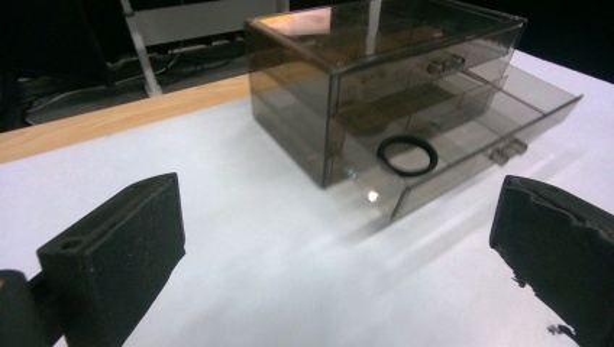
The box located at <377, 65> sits 22 centimetres from the camera.
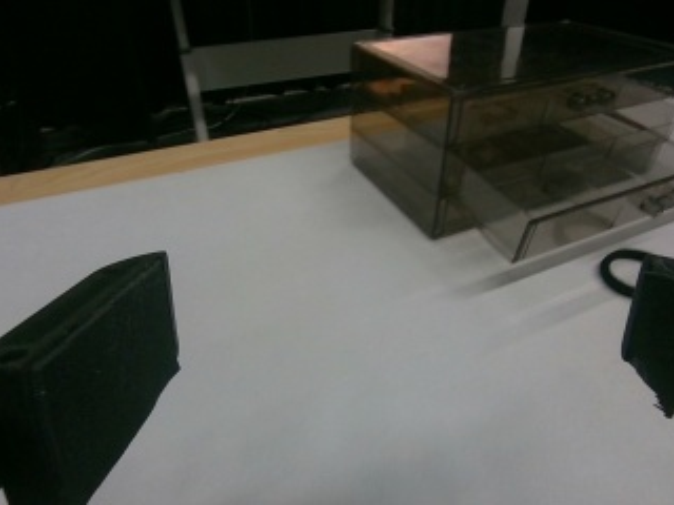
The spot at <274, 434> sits 21 centimetres from the camera.
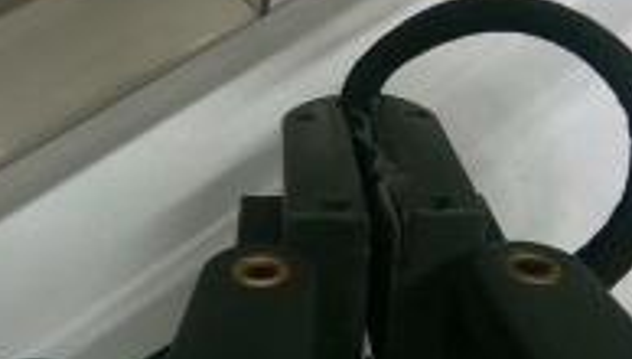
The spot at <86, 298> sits 12 centimetres from the camera.
